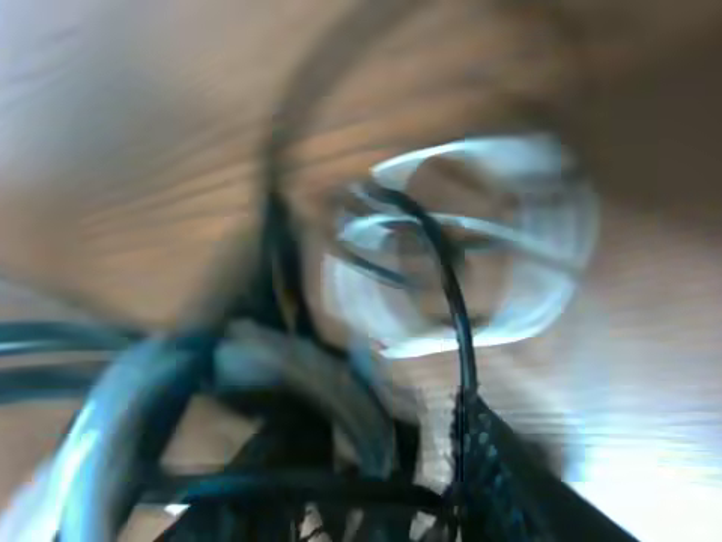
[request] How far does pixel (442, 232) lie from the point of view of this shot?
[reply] 21.4 cm
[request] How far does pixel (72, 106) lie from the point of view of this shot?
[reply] 40.2 cm
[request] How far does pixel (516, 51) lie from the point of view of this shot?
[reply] 19.5 cm
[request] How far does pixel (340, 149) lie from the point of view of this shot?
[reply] 24.5 cm
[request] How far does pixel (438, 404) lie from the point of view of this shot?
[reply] 22.0 cm
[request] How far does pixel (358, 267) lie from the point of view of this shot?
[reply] 24.0 cm
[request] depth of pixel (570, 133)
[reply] 18.4 cm
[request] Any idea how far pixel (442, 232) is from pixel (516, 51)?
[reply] 7.9 cm
